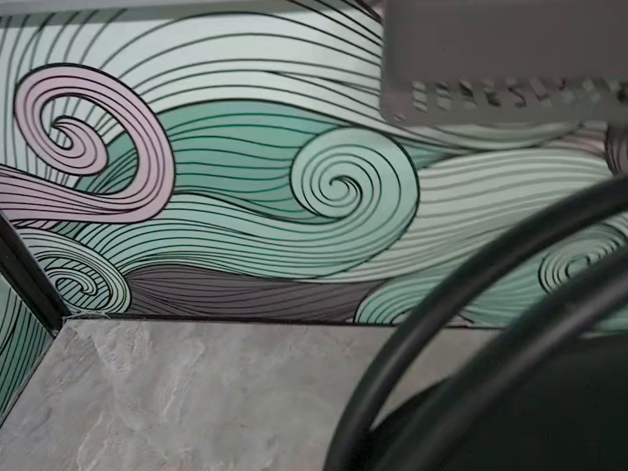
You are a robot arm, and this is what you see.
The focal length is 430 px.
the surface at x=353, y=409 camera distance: 8.2cm
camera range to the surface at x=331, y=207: 50.1cm
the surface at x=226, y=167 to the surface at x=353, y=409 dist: 42.9cm
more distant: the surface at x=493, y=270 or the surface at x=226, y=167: the surface at x=226, y=167
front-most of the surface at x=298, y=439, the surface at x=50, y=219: the surface at x=298, y=439
